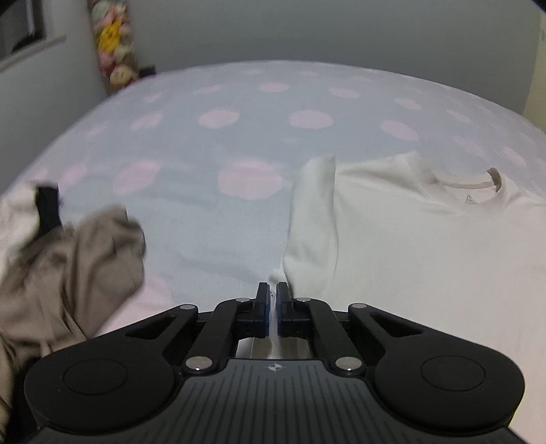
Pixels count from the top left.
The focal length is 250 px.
What is the Euclidean distance between the surface at (181, 50) and the surface at (306, 54)? Answer in a sentence.

I'd say 749 millimeters.

Which one is closer up, the surface at (329, 343) or the surface at (434, 214)? Answer in a sentence.

That would be the surface at (329, 343).

From the viewpoint of this shot, is the surface at (181, 50) under 2000 millimeters away?

yes

Is the surface at (417, 319) more distant from the camera than 300 millimeters?

no

580 millimeters — is the surface at (402, 186) closer than that to the camera?

yes

